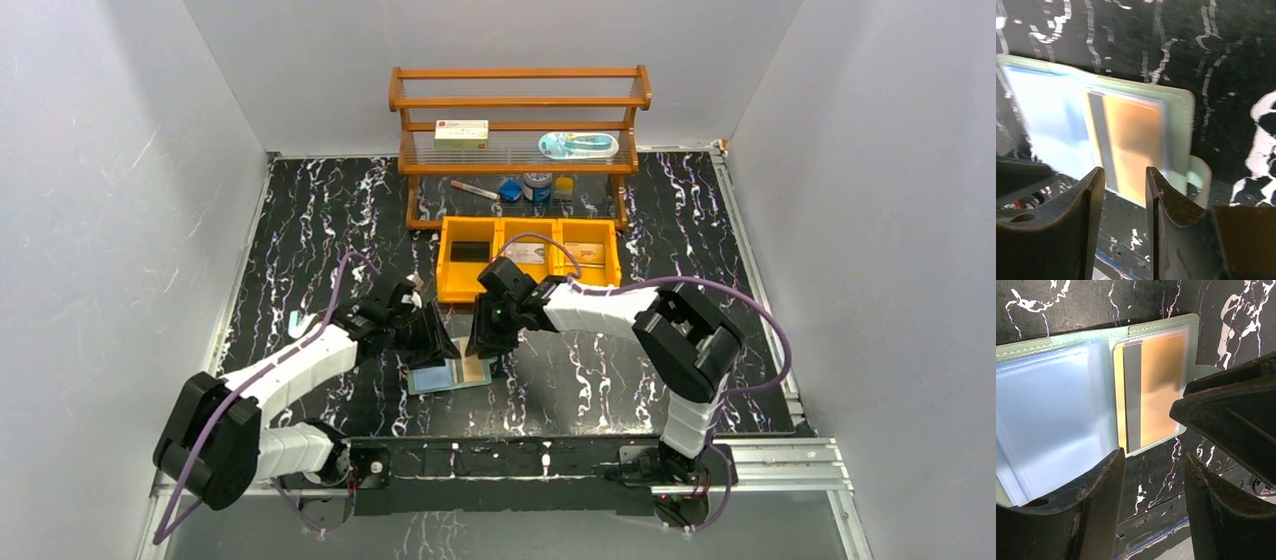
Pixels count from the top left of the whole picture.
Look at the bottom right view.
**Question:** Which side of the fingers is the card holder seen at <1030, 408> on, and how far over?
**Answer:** 6.7 cm to the left.

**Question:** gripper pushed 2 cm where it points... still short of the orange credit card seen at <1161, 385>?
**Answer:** Yes.

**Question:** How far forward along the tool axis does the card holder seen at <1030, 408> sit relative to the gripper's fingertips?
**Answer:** Approx. 1.2 cm.

